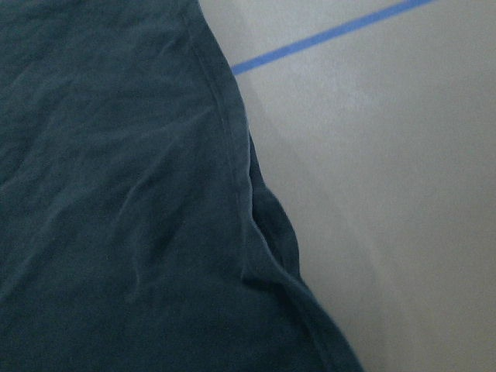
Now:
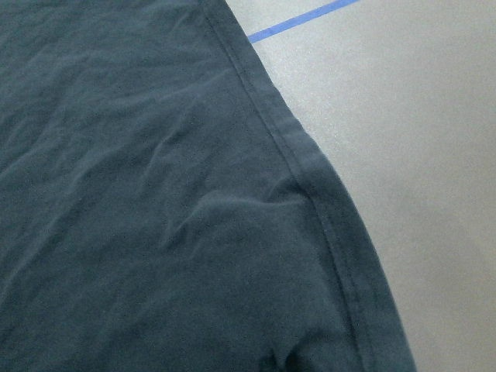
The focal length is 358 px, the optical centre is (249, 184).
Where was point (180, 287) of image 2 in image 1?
[140, 342]
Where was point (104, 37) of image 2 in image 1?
[89, 59]
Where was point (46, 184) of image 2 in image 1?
[24, 218]
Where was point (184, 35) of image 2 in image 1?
[168, 64]
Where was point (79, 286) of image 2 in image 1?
[48, 329]
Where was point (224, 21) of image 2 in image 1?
[210, 52]
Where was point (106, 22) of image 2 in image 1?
[92, 41]
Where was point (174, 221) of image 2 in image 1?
[141, 272]
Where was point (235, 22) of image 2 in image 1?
[221, 54]
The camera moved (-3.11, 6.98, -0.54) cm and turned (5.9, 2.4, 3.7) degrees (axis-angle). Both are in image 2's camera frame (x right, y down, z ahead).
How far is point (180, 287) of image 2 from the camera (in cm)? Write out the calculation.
Same point in image 1: (140, 342)
Lens distortion: small
Corrected for the turn = (140, 342) rotated by (-5.9, -2.4, -3.7) degrees = (129, 399)
Shift in y = 399 − 287 = 112 px
Pixels from centre = 399 − 184 = 215 px
Depth = (focal length × move down − pixels from centre × move ahead) ÷ shift = (358 × 6.98 − 215 × (-0.54)) ÷ 112 = (2498.84 − (-116.1)) ÷ 112 = 2614.94 ÷ 112 = 23.3 cm
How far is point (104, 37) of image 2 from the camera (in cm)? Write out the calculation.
Same point in image 1: (89, 59)
Lens distortion: small
Corrected for the turn = (89, 59) rotated by (-5.9, -2.4, -3.7) degrees = (69, 108)
Shift in y = 108 − 37 = 71 px
Pixels from centre = 108 − 184 = -76 px
Depth = (focal length × move down − pixels from centre × move ahead) ÷ shift = (358 × 6.98 − (-76) × (-0.54)) ÷ 71 = (2498.84 − 41.04) ÷ 71 = 2457.8 ÷ 71 = 34.6 cm
